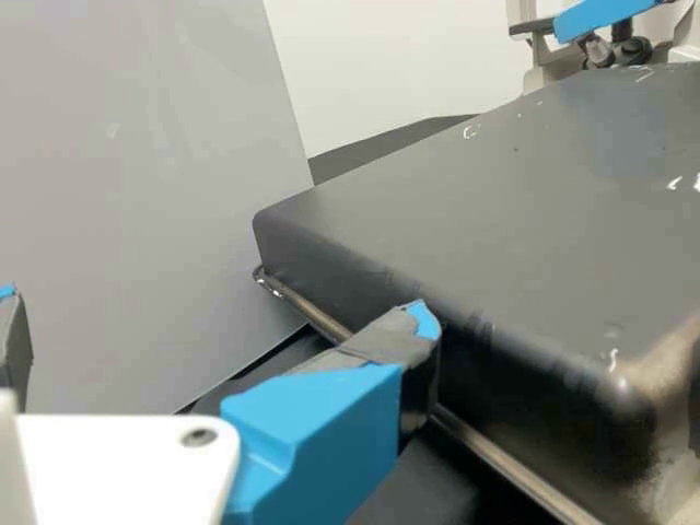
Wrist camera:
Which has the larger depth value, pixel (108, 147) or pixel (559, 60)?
Pixel (559, 60).
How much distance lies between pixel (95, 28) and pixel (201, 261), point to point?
Somewhere around 145mm.
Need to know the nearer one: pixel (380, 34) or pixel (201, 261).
Pixel (201, 261), I think.
